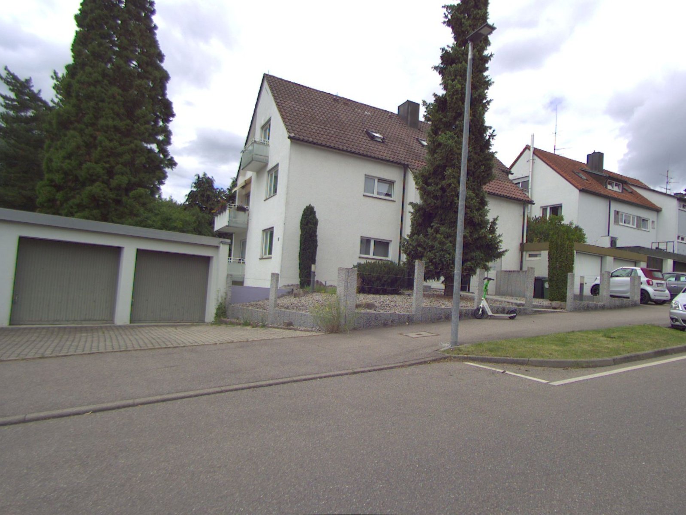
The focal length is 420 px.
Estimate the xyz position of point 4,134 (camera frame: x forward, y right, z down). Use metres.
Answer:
(34.12, -26.77, -9.35)

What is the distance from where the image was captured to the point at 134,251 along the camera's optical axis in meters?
12.7

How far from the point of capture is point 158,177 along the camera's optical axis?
96.8ft

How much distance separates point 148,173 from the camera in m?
29.5

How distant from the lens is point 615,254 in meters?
22.2

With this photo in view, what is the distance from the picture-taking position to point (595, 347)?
762 cm

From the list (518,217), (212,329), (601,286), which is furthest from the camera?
(518,217)

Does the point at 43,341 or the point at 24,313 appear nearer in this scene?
the point at 43,341

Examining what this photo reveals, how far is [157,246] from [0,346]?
5.64m

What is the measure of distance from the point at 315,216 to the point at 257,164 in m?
5.53

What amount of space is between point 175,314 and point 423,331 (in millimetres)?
8193

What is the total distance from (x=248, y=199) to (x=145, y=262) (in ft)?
34.9

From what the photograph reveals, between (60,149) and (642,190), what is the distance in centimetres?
4457

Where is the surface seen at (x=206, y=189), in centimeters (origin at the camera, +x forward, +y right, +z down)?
(3299, -1053, -502)

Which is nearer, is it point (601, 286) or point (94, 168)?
point (601, 286)

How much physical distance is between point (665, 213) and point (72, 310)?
4096cm

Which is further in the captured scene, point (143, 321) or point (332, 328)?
point (143, 321)

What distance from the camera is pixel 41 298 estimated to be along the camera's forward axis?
441 inches

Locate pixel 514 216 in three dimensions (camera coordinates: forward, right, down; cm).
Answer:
(2262, 930, -216)

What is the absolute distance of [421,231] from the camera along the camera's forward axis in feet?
49.8

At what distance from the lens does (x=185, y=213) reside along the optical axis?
2852cm

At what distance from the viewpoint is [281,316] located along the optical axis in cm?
1160

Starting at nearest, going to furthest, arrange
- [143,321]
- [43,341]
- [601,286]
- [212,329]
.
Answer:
[43,341], [212,329], [143,321], [601,286]
